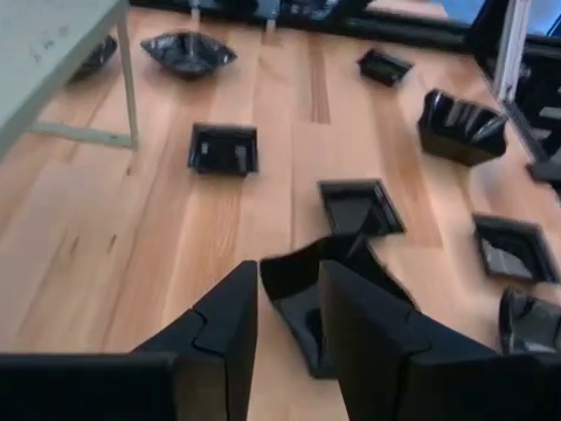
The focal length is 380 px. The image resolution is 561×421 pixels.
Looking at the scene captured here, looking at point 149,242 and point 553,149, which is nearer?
point 149,242

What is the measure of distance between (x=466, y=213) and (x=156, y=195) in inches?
11.20

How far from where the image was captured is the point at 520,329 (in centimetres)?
27.8

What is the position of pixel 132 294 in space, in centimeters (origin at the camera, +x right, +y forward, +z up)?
(-10.3, 25.7, -5.8)

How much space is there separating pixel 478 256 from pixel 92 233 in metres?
0.318

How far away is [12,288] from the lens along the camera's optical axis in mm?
244

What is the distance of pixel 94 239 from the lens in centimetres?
27.9

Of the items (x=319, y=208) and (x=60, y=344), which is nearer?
(x=60, y=344)

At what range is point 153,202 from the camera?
12.25 inches

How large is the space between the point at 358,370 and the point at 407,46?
59.3 centimetres

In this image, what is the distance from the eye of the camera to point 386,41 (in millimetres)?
570

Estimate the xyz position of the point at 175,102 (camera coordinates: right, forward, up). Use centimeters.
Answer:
(-11.3, 40.3, 11.7)

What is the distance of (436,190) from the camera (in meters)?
0.379

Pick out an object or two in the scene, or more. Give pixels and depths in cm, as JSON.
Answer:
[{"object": "wavy-rimmed plate", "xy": [293, 276], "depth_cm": 26.4}]

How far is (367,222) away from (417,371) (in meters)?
0.276

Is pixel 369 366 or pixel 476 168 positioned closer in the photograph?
pixel 369 366

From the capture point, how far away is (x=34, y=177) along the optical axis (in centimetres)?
30.7

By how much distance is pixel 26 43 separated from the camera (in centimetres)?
19.5
